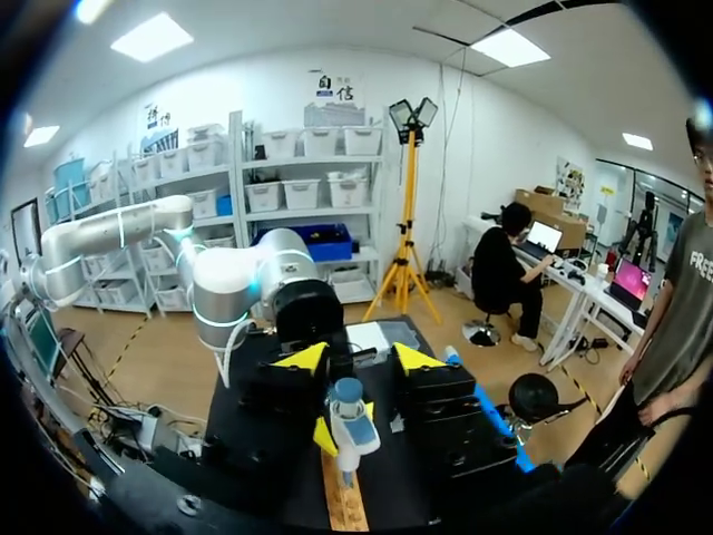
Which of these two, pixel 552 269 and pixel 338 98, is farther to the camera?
pixel 338 98

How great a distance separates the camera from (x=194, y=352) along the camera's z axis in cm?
150.2

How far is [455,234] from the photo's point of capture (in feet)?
9.07

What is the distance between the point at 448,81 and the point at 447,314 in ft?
8.50

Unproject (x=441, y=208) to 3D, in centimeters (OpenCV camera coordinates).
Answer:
(93.6, -61.4, 259.4)

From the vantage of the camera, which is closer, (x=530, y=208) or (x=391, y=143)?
(x=391, y=143)

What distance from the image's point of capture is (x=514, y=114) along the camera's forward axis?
2.24m

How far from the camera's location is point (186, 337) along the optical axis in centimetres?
164.8

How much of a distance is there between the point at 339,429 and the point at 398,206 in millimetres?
2465

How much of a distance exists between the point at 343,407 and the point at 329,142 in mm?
1841

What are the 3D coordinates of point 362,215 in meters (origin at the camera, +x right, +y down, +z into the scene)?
(0.011, -0.480, 2.432)

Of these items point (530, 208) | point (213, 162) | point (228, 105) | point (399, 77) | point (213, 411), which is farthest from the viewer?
point (530, 208)

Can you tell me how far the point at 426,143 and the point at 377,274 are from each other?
150.0 cm

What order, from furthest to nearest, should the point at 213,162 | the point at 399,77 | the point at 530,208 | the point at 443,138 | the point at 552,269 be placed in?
the point at 530,208 → the point at 443,138 → the point at 399,77 → the point at 213,162 → the point at 552,269

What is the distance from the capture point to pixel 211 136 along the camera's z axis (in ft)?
4.72

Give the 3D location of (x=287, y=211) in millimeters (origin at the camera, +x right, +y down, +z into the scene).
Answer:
(-581, -398, 1769)

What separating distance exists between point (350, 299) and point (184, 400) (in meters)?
1.66

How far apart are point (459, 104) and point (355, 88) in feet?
4.03

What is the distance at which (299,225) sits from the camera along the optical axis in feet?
7.78

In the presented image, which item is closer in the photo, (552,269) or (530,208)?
(552,269)

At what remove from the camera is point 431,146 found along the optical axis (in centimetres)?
227.0

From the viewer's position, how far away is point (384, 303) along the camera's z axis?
228.1 centimetres

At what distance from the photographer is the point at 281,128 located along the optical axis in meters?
1.91
